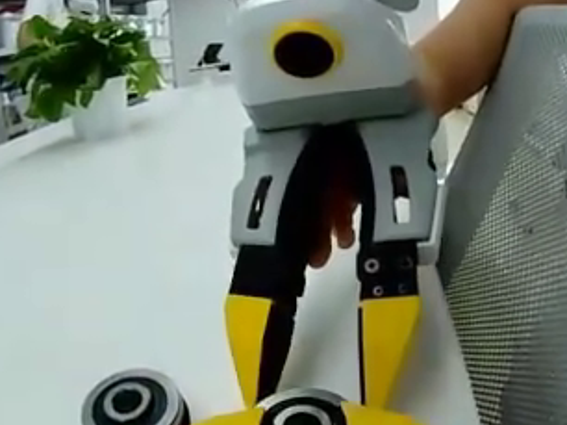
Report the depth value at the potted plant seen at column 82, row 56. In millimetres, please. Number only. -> 677
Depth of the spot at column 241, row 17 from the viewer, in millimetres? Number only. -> 138
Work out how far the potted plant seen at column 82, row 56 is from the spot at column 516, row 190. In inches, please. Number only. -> 30.8
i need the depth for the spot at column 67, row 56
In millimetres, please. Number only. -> 660
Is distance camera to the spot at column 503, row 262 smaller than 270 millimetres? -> yes
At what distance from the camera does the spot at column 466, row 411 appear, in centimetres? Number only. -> 13.3
